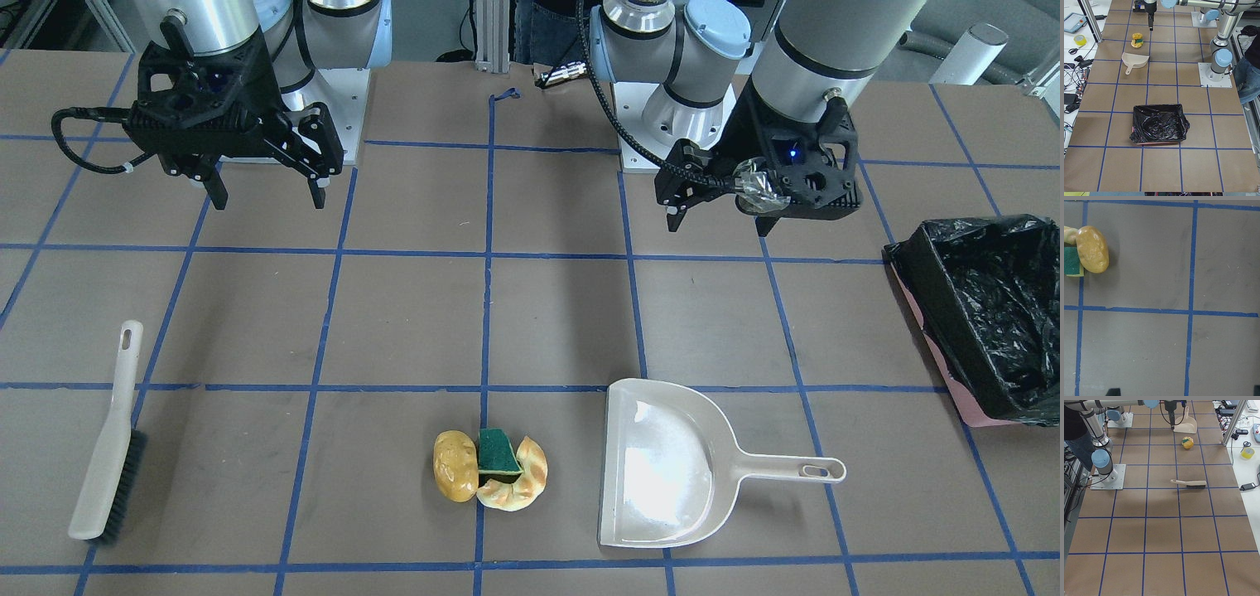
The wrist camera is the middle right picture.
The lateral correction needed for the trash near (x=1074, y=252) is to the left.
The gripper's remaining advance to be level with the trash near (x=1074, y=252) is 0.31m.
